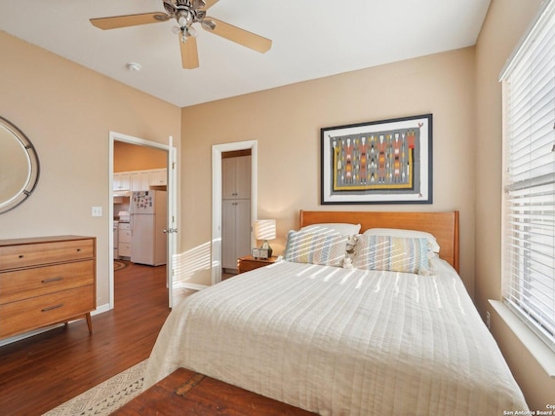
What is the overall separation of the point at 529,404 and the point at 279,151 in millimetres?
2984

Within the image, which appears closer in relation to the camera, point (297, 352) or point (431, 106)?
point (297, 352)

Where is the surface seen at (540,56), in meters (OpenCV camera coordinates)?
(1.27, -0.73, 1.36)

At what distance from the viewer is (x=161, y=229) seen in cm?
591

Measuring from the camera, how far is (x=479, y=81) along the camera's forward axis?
2.48 meters

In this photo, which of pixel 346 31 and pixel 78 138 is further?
pixel 78 138

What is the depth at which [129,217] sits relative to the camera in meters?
6.27

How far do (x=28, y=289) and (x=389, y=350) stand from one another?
270 centimetres

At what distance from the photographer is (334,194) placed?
126 inches

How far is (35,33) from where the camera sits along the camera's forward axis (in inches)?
96.3

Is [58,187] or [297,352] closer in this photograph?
[297,352]

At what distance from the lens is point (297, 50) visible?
273 centimetres

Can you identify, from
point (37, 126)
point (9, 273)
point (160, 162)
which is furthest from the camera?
point (160, 162)

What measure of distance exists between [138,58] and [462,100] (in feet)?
10.6

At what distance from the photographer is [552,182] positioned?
1.22m

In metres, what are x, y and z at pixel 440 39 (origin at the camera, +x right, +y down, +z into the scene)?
(1.48, -1.53, 2.56)

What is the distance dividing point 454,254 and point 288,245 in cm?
155

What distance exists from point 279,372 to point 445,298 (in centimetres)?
101

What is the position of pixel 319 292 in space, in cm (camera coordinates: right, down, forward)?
(24, 49, 162)

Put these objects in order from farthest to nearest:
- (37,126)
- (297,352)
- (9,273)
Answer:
(37,126)
(9,273)
(297,352)

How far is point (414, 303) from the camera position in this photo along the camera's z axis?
4.71 ft

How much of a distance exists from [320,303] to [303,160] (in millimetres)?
2224

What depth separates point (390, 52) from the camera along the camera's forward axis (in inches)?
109
